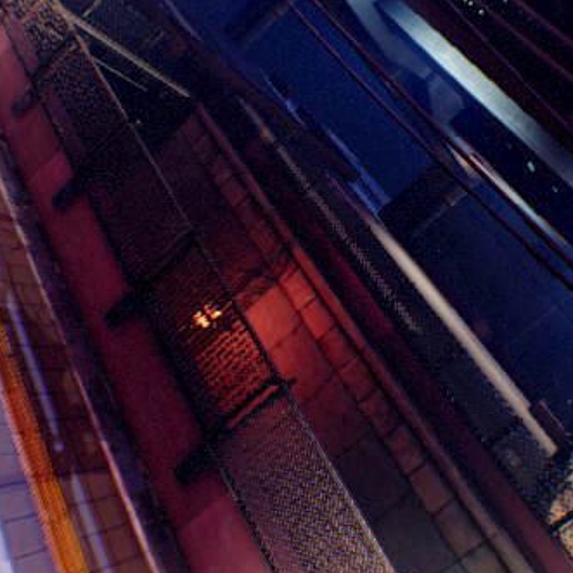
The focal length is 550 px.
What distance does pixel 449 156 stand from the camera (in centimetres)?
3545

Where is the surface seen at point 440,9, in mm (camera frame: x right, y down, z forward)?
(3703, -6675, 12249)

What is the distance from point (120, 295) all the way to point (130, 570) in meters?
3.37

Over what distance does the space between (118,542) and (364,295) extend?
1237cm

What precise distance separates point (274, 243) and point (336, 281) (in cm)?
277

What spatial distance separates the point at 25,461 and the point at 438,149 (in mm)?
32157

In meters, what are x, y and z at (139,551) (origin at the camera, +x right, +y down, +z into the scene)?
(-1.51, 2.78, 6.61)

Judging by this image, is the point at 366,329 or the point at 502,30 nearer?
the point at 502,30

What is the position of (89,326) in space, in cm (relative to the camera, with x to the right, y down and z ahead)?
(-270, 49, 831)

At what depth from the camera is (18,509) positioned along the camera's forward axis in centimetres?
594

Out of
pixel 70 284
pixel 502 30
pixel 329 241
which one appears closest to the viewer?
pixel 70 284

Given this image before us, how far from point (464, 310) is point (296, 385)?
22547 millimetres

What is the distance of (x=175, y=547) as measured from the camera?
692 centimetres

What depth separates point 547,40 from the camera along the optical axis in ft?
35.6

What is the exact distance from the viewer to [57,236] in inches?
353

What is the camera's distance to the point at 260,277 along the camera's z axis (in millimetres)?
18506

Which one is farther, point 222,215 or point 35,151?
point 222,215

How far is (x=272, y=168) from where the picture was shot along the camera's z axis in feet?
66.9

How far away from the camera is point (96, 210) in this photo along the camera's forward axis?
27.4 feet

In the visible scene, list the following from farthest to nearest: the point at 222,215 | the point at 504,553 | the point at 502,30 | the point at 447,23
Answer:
the point at 222,215, the point at 504,553, the point at 447,23, the point at 502,30

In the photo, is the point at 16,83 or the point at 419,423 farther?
the point at 419,423

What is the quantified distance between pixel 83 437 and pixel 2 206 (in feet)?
12.8

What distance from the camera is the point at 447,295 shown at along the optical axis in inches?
1507
